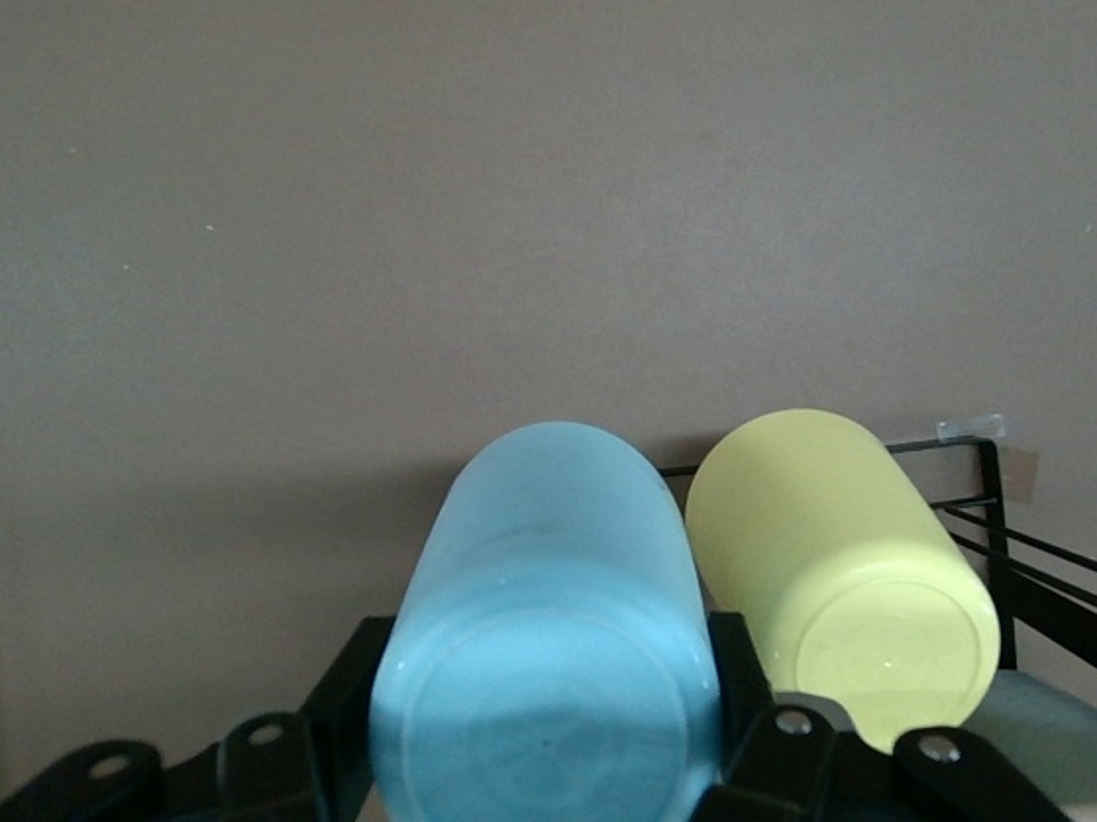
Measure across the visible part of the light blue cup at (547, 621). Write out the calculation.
Real size ≈ 5.1 cm
Opposite edges: (397, 621), (703, 621)
Size in the image = 703 − 397 = 306 px
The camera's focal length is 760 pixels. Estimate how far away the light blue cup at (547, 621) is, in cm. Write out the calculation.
Depth = focal length × real size / size in the image = 760 × 5.1 / 306 = 12.7 cm
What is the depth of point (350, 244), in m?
0.334
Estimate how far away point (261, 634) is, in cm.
33.4
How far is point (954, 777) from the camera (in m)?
0.097
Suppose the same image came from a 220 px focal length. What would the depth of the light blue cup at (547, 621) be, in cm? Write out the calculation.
Depth = focal length × real size / size in the image = 220 × 5.1 / 306 = 3.7 cm
